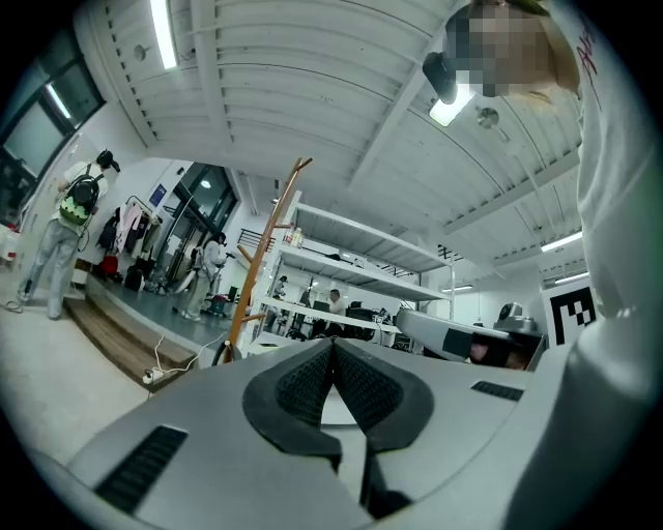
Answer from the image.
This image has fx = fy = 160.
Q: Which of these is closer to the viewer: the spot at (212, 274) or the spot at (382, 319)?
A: spot at (382, 319)
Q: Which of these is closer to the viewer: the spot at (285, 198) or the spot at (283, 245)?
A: spot at (285, 198)
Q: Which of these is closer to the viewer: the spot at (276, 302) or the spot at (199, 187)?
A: spot at (276, 302)
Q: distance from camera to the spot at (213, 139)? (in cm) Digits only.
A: 157
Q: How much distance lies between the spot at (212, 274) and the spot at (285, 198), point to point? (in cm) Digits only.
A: 236
